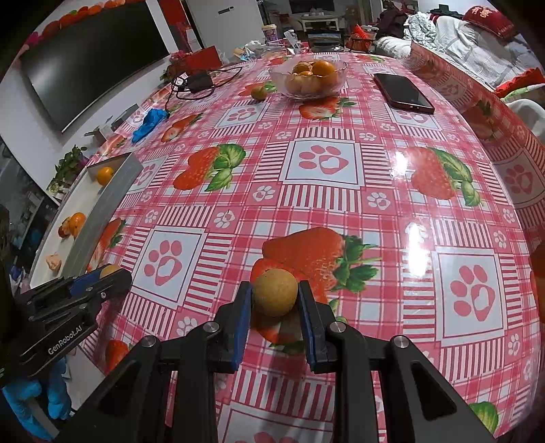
Question: From the viewpoint of this shot, is point (298, 224) under 82 mm away? (yes/no)
Answer: No.

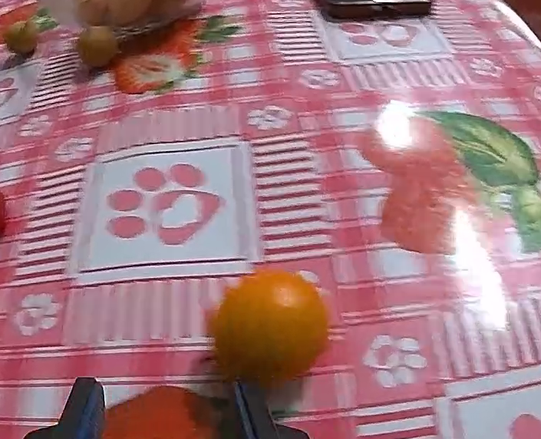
Question: From the viewpoint of this shot, is point (384, 368) under 300 mm away? (yes/no)
Answer: Yes.

